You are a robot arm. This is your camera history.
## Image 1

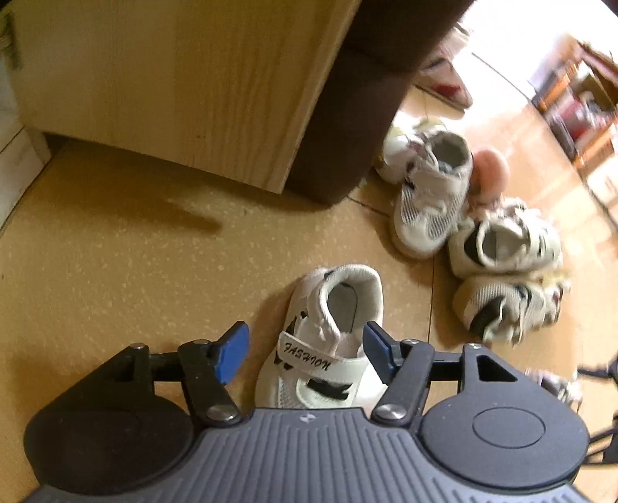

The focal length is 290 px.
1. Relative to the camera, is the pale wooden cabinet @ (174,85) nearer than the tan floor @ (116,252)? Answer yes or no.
Yes.
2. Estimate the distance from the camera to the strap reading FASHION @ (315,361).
17.4 centimetres.
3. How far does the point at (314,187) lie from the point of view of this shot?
28.3 centimetres.
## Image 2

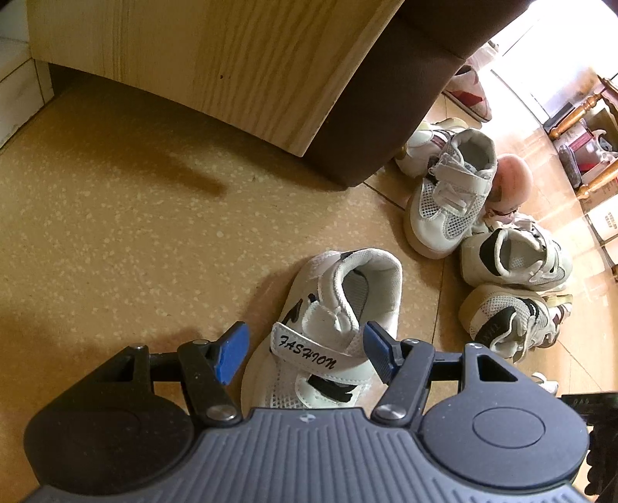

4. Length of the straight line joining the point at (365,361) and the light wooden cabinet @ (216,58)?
18.3 centimetres.
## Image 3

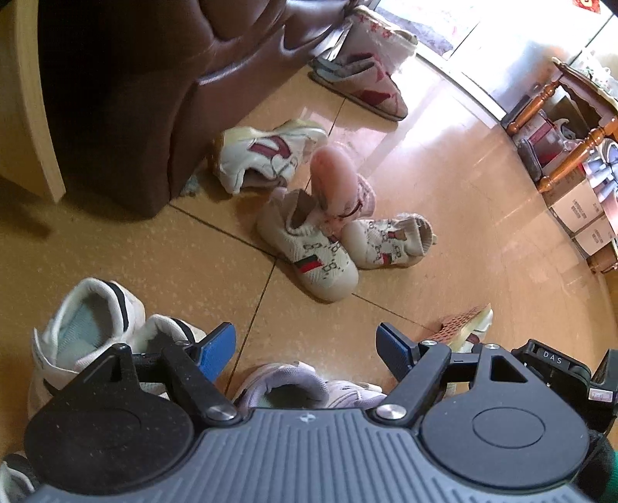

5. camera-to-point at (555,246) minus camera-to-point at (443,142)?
16.5 centimetres.
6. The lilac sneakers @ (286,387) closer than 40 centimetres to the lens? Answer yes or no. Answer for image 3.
Yes.
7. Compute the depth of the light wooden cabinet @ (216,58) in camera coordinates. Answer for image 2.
12.8 centimetres.
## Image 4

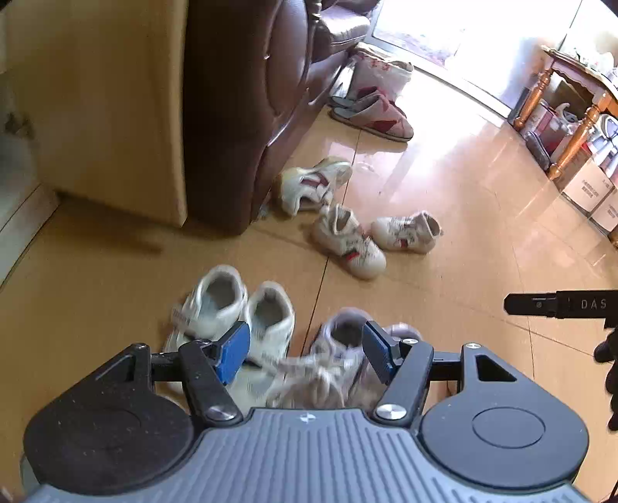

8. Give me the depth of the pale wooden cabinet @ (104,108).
21.1 centimetres.
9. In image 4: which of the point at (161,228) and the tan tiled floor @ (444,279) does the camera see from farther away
The tan tiled floor @ (444,279).
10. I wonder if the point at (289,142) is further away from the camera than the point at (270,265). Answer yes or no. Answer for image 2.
No.
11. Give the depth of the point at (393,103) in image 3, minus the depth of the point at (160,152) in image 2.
35.9 centimetres.
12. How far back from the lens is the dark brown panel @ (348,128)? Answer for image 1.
21.4 centimetres.
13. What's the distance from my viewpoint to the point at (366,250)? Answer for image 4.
44.7 centimetres.
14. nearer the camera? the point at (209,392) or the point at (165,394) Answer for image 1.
The point at (209,392).
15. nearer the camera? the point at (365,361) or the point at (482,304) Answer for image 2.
The point at (365,361).
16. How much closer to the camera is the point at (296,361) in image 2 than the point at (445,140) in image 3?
59.4 centimetres.
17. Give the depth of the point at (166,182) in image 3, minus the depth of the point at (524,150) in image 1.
-44.9 centimetres.
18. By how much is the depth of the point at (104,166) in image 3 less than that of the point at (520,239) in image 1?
4.7 centimetres.
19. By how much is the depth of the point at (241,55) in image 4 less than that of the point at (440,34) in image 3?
112.1 centimetres.
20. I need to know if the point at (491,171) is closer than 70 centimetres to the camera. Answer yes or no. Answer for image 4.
No.
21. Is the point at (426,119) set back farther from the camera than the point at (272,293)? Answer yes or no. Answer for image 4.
Yes.
